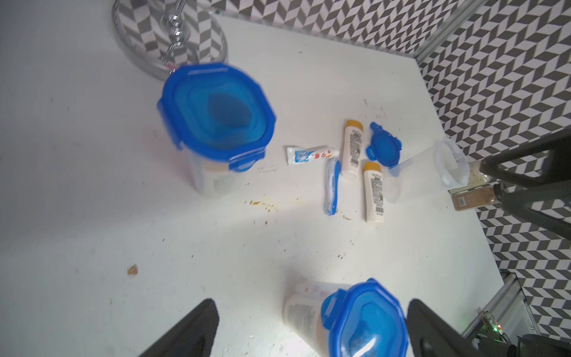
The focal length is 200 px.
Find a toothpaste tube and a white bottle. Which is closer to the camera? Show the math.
Toothpaste tube: pixel (300, 155), depth ≈ 35.9 cm
White bottle: pixel (354, 127), depth ≈ 41.4 cm
Comparison: 35.9 < 41.4
Closer: toothpaste tube
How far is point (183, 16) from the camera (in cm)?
30.7
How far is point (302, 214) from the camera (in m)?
0.338
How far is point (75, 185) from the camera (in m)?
0.223
